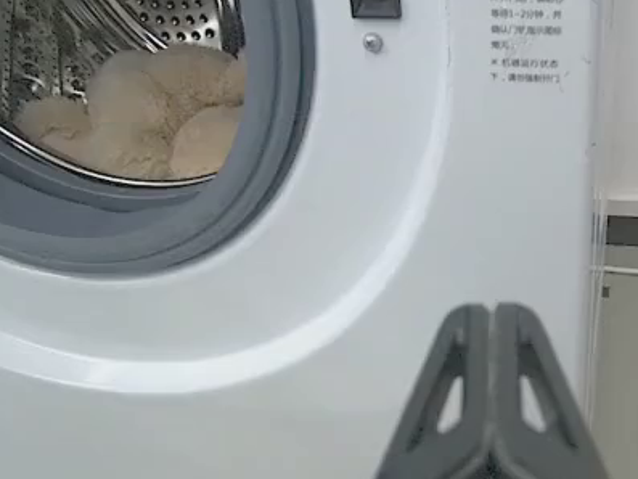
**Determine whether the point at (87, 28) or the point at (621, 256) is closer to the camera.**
The point at (87, 28).

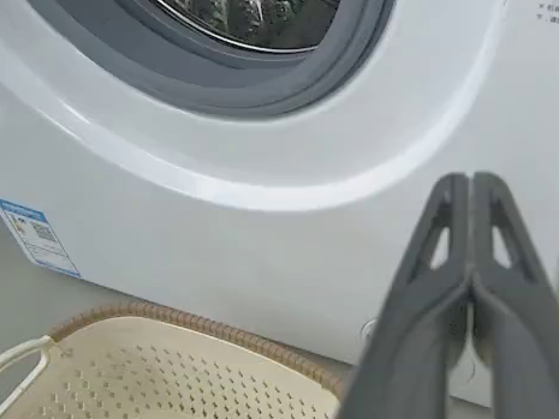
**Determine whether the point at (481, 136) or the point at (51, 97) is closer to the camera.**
The point at (481, 136).

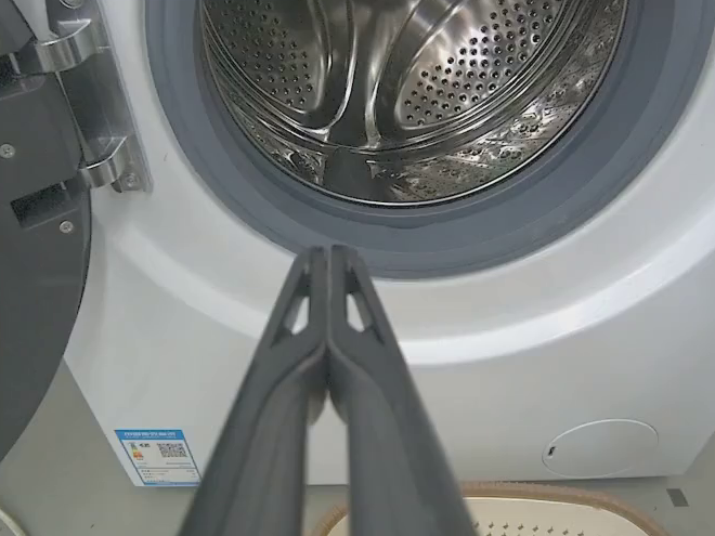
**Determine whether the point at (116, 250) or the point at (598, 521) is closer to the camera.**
The point at (116, 250).

